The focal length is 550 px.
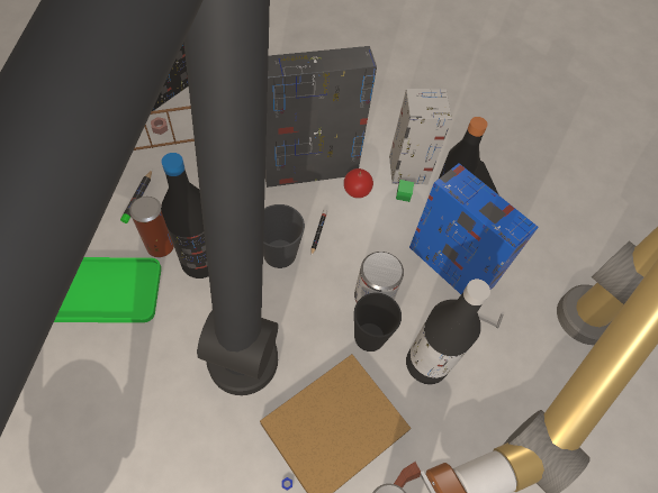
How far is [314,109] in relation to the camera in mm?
963

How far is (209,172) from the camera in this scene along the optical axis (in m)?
0.533

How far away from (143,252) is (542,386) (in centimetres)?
76.4

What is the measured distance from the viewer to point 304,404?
2.930 feet

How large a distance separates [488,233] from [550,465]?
1.138 ft

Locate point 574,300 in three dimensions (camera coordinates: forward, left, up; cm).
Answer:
(101.0, -44.6, -9.8)

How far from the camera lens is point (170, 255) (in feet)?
3.418

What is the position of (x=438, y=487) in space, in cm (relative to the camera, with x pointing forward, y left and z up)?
(77.3, -15.2, -33.7)

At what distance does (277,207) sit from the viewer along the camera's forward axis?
993 millimetres

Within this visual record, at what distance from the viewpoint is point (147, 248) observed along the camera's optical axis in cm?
101.2

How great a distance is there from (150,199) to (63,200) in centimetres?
72.5

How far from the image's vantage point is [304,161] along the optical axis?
108.3 centimetres

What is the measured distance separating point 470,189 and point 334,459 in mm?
479

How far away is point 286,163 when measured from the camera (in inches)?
42.43

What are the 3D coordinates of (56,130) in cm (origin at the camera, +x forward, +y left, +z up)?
(24.4, 12.2, 5.2)

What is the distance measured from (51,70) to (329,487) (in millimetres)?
747

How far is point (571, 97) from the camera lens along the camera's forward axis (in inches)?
52.00

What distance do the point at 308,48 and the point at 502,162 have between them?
0.543 metres
